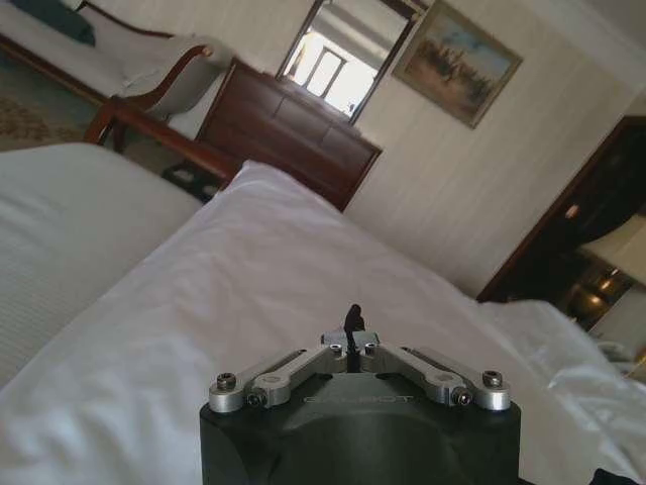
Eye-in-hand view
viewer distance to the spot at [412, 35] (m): 2.91
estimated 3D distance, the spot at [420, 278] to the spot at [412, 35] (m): 2.38
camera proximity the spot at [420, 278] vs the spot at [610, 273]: spot at [420, 278]
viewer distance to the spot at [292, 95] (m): 2.63
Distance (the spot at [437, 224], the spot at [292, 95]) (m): 1.61
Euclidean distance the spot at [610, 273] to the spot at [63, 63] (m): 3.33
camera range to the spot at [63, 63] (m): 2.29
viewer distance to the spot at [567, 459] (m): 0.69
